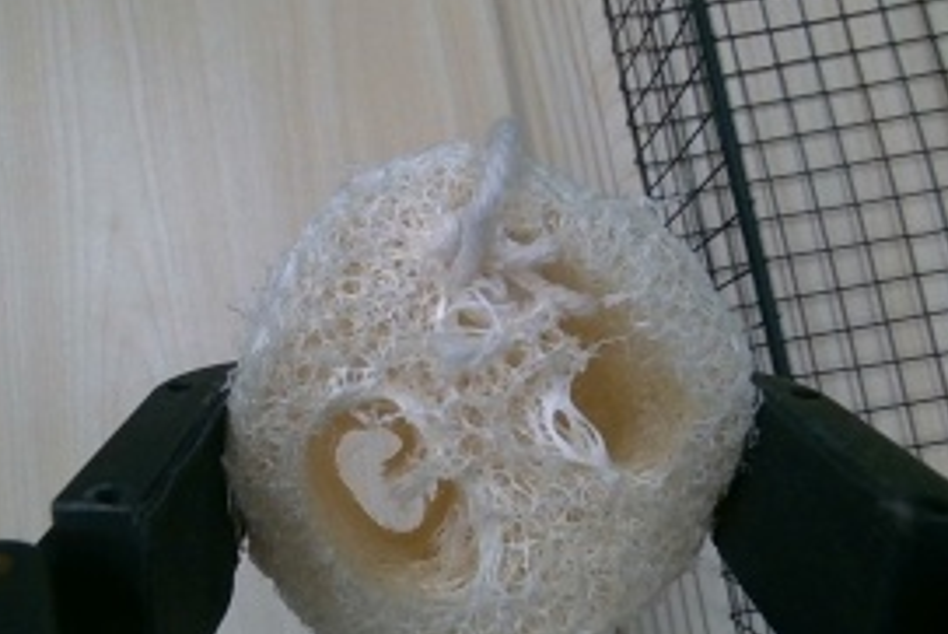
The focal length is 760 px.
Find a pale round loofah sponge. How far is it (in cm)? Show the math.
Position in the image: (494, 397)
Edge pixels: (264, 302), (701, 538)
Span in the image = √((701 − 264)² + (538 − 302)²) = 497 px
True span ≈ 5.0 cm
Depth = focal length × true span / span in the image = 760 × 5.0 / 497 = 7.6 cm
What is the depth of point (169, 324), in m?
0.254
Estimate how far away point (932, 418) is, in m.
0.236
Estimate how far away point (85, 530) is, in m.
0.065
